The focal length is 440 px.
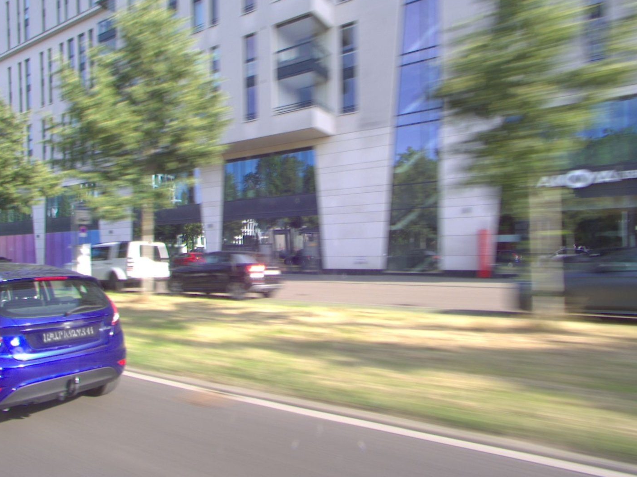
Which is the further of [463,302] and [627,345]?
[463,302]

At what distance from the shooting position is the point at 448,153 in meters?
8.25

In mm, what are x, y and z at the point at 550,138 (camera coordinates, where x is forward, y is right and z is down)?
(6475, 3260, -1359)

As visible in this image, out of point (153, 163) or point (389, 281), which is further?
point (389, 281)

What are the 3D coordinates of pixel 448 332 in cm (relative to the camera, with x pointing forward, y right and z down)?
(764, 222, 156)

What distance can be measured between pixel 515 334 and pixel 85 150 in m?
11.0

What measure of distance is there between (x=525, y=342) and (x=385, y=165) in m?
16.6

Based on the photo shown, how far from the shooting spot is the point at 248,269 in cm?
1323

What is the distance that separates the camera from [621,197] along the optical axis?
723 inches

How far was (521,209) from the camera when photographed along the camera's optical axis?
308 inches

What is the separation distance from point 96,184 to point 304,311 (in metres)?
6.93

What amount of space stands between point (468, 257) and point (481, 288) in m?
4.27

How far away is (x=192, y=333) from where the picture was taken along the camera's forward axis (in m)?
7.98

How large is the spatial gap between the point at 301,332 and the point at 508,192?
4.30 m

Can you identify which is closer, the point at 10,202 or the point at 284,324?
the point at 284,324

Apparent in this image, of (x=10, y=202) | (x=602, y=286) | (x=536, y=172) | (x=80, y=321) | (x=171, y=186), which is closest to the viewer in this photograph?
(x=80, y=321)

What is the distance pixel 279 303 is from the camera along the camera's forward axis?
12.7m

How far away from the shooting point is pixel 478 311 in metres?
11.2

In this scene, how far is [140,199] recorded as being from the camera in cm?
1289

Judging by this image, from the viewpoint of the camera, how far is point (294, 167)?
25.5 metres

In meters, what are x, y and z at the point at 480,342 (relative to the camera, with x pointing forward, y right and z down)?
(6.97, 2.52, 1.57)

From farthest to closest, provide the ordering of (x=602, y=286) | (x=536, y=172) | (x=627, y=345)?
(x=602, y=286)
(x=536, y=172)
(x=627, y=345)

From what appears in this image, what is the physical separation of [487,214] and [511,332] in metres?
13.8
